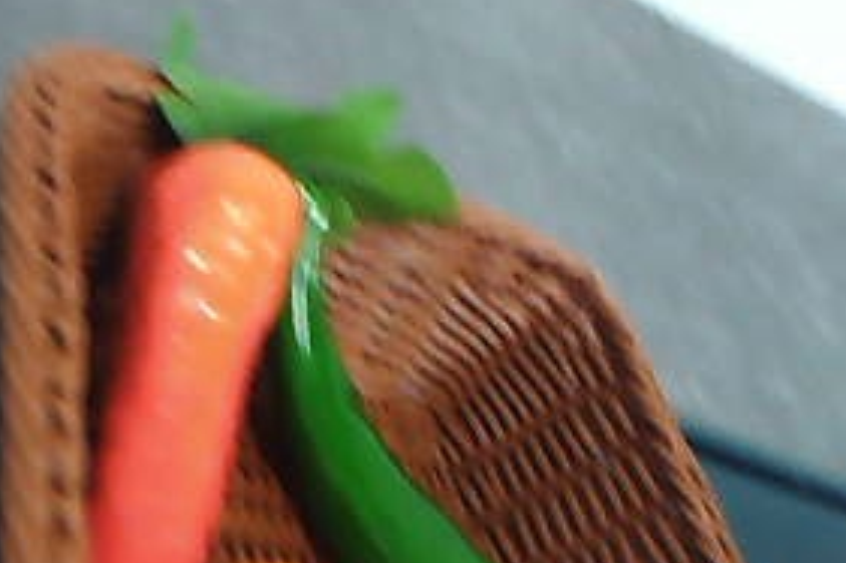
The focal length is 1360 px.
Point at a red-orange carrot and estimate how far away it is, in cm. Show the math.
Pixel: (218, 221)
Opposite edges: (104, 430), (229, 462)
Size in pixels = √((229 - 104)² + (462 - 430)²) = 129 px
True size ≈ 2.8 cm
Distance from the camera = focal length × true size / size in pixels = 1360 × 2.8 / 129 = 29.5 cm
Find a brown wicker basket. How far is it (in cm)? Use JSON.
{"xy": [513, 389], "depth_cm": 40.2}
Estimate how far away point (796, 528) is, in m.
0.510
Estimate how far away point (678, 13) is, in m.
0.884
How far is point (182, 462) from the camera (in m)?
0.285
